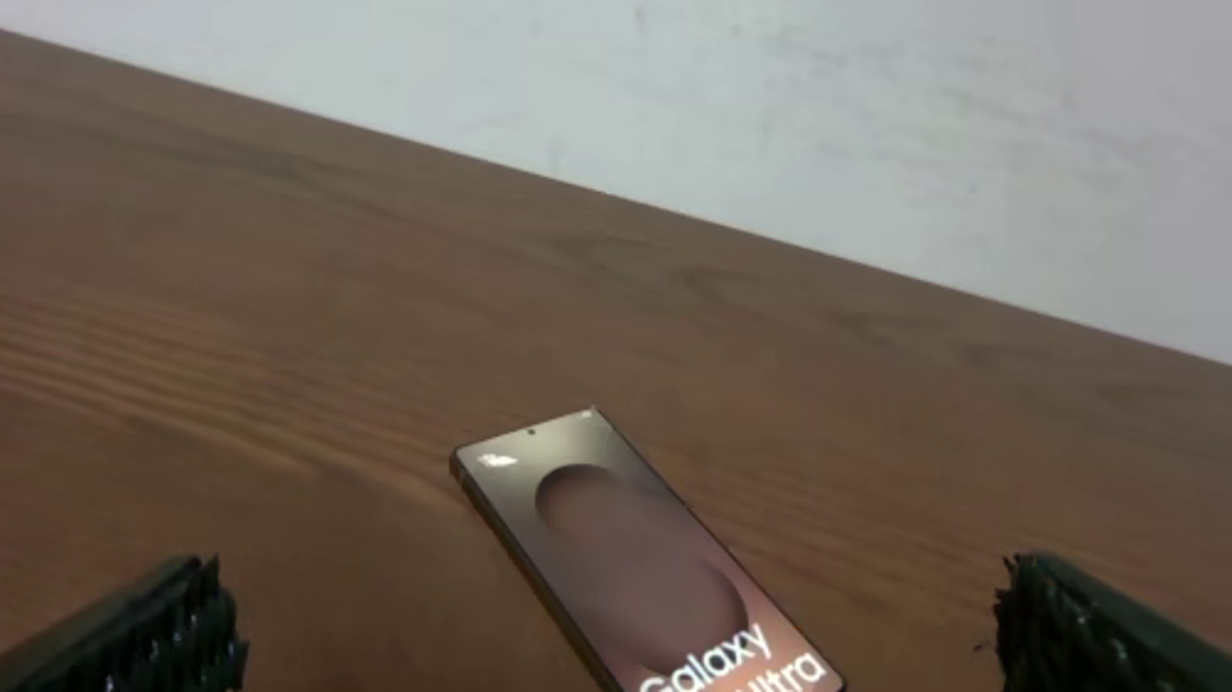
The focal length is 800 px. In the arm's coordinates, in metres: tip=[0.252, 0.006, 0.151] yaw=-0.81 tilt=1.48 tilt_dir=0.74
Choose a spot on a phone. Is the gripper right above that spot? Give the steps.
Phone: pixel (644, 614)
Where the gripper would land: below the picture
Error right in the picture ~ 0.053 m
Error up in the picture ~ 0.125 m
Picture right, in the arm's axes = (cos(yaw), sin(yaw)) = (cos(-0.81), sin(-0.81)) = (0.689, -0.724)
Picture up, in the arm's axes = (-sin(yaw), cos(yaw)) = (0.724, 0.689)
Move = error right * picture right + error up * picture up = 0.053 * (0.689, -0.724) + 0.125 * (0.724, 0.689) = (0.127, 0.048) m
Target = tip + move = (0.252, 0.006) + (0.127, 0.048) = (0.379, 0.054) m
Distance to move = sqrt(0.127**2 + 0.048**2) = 0.136 m
Lined up (within 0.02 m)? 0.136 >= 0.02, so no
